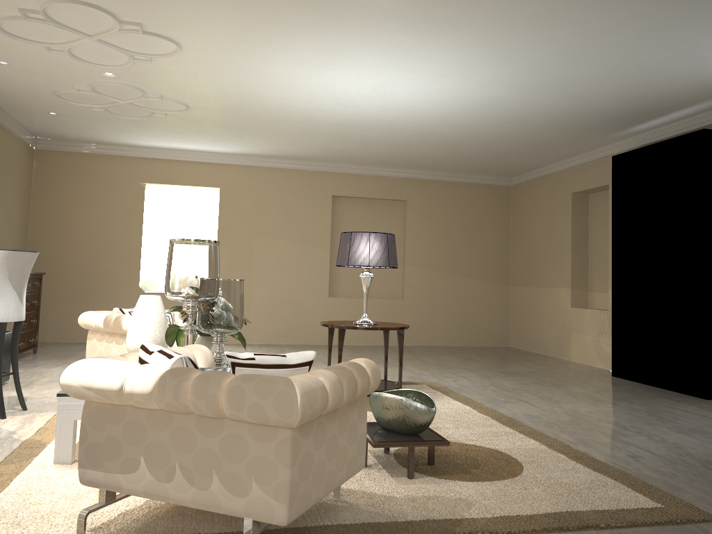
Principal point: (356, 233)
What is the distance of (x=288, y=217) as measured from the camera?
26.0 ft

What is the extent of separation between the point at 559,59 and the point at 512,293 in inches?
191

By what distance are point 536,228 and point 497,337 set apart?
1633 millimetres

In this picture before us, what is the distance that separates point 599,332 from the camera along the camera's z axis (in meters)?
6.56

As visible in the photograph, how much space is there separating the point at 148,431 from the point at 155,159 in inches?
246

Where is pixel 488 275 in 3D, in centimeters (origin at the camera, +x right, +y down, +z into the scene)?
(183, 58, 851)

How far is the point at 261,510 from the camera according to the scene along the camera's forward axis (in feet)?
5.52

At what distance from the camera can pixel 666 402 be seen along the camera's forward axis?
15.1ft

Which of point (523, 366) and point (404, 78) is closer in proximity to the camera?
point (404, 78)

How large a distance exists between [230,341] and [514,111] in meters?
4.43

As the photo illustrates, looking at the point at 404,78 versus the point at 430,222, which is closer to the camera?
the point at 404,78

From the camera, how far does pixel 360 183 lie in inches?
322

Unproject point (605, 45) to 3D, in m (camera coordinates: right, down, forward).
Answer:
(1.58, -1.19, 3.90)

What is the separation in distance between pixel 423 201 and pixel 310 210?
156cm

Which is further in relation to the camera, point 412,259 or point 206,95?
point 412,259

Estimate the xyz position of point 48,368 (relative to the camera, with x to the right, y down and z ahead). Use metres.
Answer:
(-2.60, 1.14, 5.21)

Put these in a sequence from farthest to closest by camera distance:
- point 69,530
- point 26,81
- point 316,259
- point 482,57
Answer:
point 316,259 > point 26,81 > point 482,57 > point 69,530

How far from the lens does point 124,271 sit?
7442mm

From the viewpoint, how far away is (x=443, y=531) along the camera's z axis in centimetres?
202

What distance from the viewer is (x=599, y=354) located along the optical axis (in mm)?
6555

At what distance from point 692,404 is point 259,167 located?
5431mm

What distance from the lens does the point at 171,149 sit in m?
7.64

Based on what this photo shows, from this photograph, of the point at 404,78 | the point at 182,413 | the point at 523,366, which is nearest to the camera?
the point at 182,413
